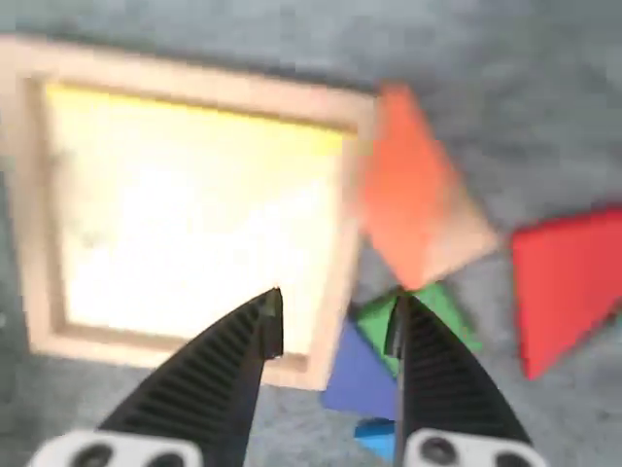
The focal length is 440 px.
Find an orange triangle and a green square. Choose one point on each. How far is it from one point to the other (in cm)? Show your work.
Orange triangle: pixel (404, 195), depth ≈ 15.3 cm
Green square: pixel (443, 305), depth ≈ 17.2 cm
Gap in the image plane ≈ 4.6 cm
Depth gap = 17.2 − 15.3 = 1.9 cm
Total distance = √(gap in the image plane² + depth gap²) = √(4.6² + 1.9²) = 5.0 cm
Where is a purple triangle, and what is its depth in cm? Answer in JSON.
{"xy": [360, 380], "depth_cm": 18.4}
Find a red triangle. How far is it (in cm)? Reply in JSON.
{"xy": [569, 282], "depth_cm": 16.6}
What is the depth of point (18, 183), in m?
0.158
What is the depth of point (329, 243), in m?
0.165
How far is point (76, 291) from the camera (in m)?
0.179
